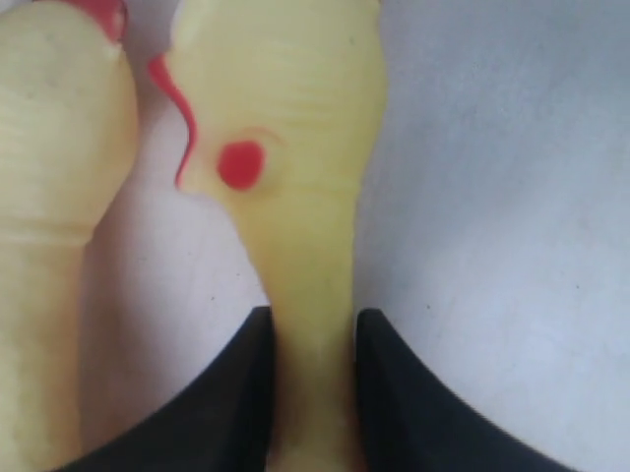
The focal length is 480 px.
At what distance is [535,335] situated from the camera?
0.13 m

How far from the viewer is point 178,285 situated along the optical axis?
0.456 ft

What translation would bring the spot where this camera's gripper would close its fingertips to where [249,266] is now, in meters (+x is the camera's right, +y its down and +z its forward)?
(-0.020, -0.017, 0.017)

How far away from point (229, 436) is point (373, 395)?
3.0 cm

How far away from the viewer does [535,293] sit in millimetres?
131

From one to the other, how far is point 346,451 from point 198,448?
0.05 m

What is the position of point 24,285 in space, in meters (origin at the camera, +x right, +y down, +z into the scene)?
(-0.062, 0.015, 0.104)

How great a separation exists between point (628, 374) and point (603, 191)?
50 mm

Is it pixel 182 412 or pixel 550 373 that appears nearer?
pixel 182 412

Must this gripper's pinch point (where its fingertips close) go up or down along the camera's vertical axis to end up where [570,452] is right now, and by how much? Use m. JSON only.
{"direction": "down", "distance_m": 0.034}

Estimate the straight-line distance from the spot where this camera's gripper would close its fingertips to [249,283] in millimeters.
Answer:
29

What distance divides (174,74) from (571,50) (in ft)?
0.33

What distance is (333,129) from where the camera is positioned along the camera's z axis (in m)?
0.10

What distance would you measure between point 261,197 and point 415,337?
6.5 centimetres

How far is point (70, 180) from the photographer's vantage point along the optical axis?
0.11m

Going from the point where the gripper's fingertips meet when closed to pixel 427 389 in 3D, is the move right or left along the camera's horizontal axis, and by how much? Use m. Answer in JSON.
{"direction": "right", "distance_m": 0.017}

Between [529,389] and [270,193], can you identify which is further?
[529,389]

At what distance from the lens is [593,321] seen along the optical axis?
0.429 feet

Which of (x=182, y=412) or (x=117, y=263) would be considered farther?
(x=117, y=263)

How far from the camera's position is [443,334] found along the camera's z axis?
0.441ft

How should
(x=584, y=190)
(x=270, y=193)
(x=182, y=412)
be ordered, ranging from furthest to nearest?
1. (x=584, y=190)
2. (x=270, y=193)
3. (x=182, y=412)

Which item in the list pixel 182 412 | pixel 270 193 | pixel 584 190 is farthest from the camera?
pixel 584 190

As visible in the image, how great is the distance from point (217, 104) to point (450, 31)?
6.7 cm

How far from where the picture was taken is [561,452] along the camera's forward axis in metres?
0.13

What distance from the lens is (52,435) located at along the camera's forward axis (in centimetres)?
10.7

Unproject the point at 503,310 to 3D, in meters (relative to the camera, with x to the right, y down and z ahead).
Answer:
(0.051, 0.026, 0.132)

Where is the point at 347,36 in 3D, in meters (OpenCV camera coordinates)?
(0.007, -0.035, 0.095)
